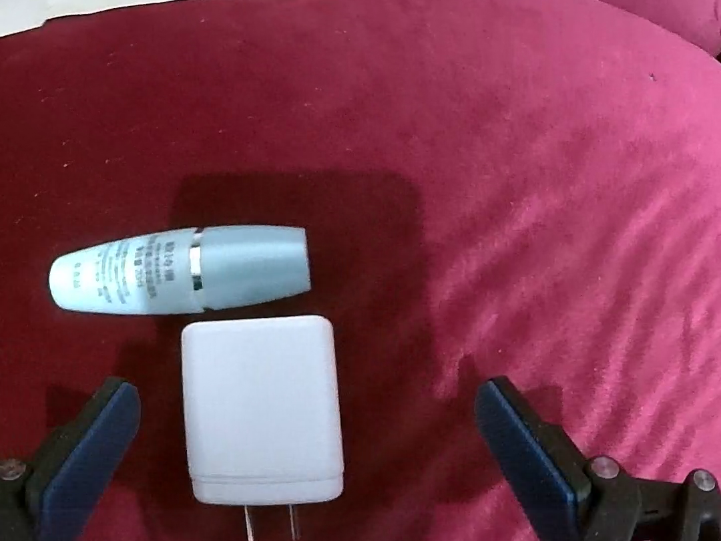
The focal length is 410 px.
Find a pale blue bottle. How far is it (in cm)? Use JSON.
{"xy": [178, 276], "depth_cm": 11.5}
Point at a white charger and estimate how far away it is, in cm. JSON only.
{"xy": [262, 410], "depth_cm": 10.2}
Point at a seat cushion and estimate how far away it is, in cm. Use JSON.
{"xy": [552, 233], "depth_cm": 14.5}
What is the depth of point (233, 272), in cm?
11.6
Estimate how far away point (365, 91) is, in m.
0.165
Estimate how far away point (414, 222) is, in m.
0.145
